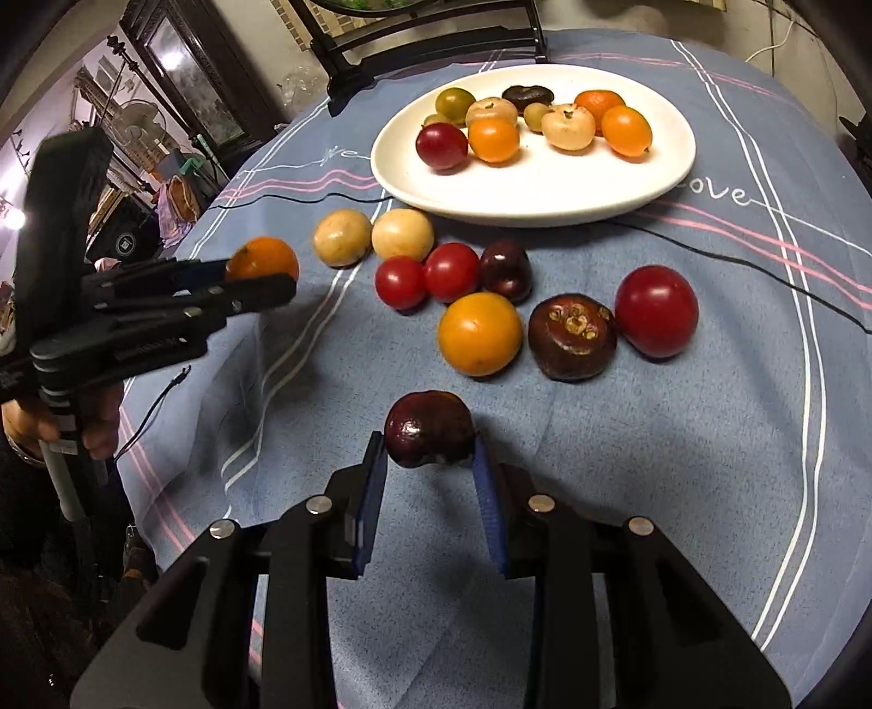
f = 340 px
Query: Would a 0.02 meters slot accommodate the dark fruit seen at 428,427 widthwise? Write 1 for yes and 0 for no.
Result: 0
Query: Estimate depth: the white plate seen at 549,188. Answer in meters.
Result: 0.191 meters
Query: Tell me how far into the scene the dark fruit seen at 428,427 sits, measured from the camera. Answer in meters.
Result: 0.111 meters
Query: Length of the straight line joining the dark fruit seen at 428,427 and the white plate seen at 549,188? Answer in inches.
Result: 6.9 inches
